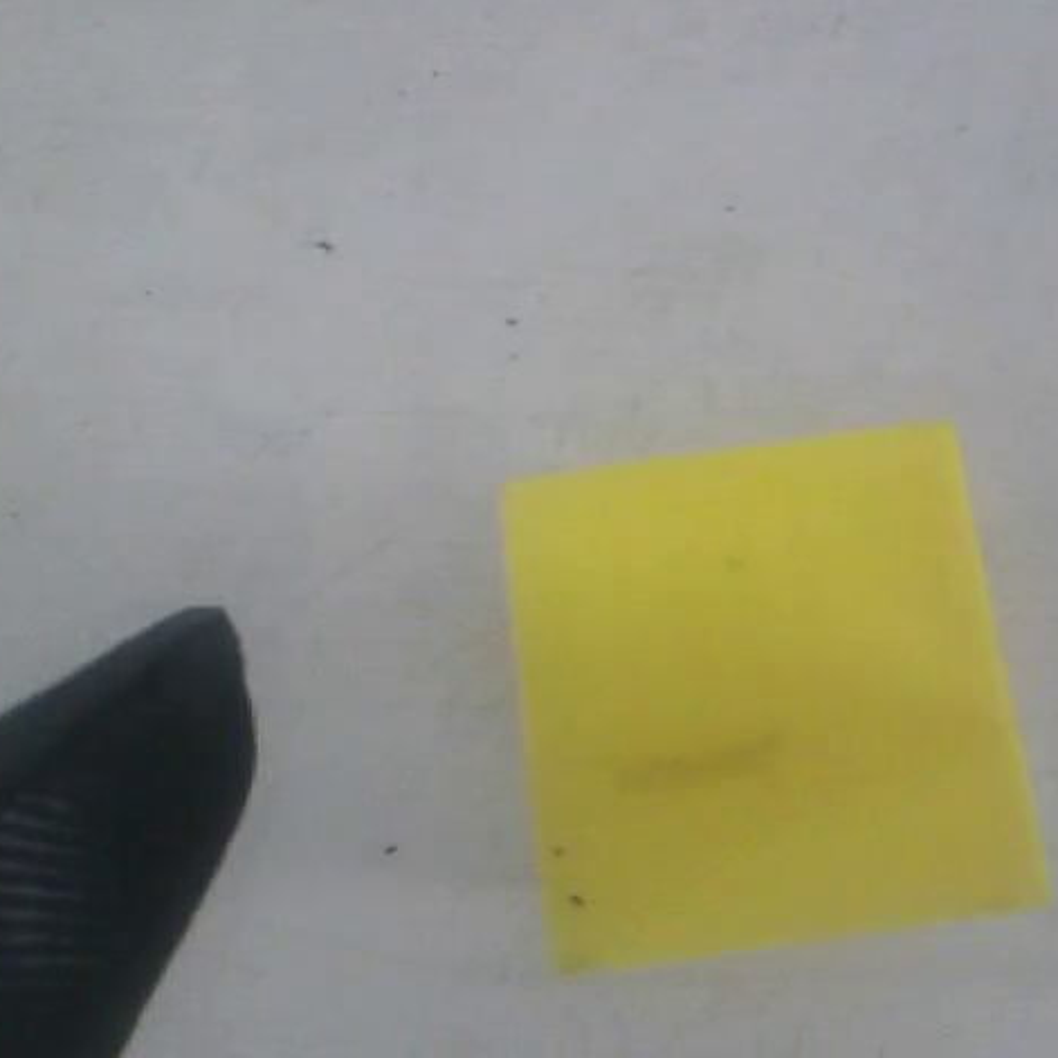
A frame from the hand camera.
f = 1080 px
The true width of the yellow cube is 6.2 cm.
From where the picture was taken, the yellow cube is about 13.8 cm away.
